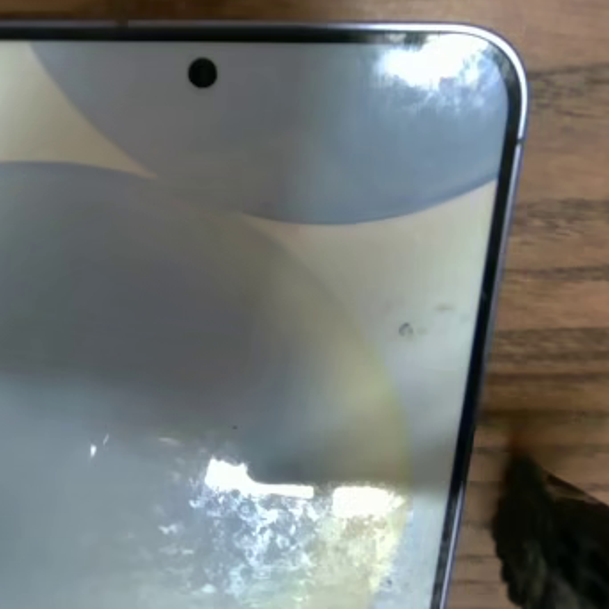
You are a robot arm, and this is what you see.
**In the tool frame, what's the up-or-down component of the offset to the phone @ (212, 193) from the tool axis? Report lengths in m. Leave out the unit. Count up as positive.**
0.049

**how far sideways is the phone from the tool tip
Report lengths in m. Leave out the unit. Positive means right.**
-0.003

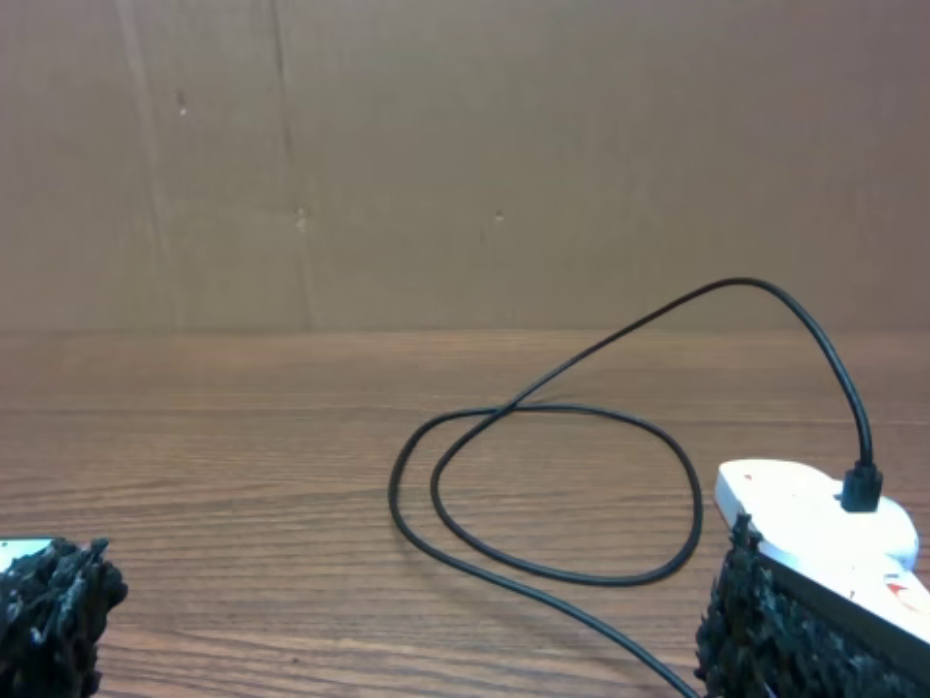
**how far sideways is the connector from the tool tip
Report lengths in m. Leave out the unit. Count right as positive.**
0.201

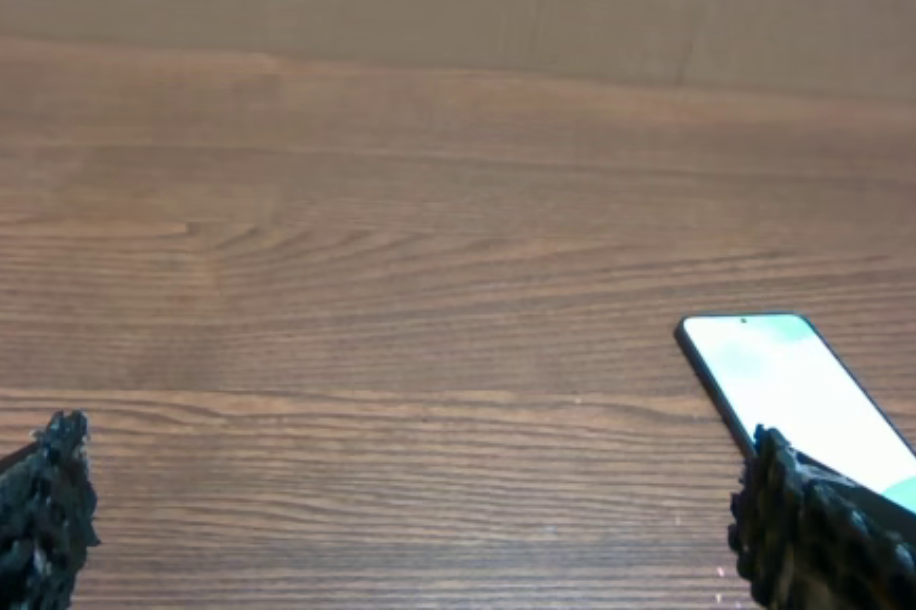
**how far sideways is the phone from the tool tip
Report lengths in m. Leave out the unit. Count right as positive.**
0.173

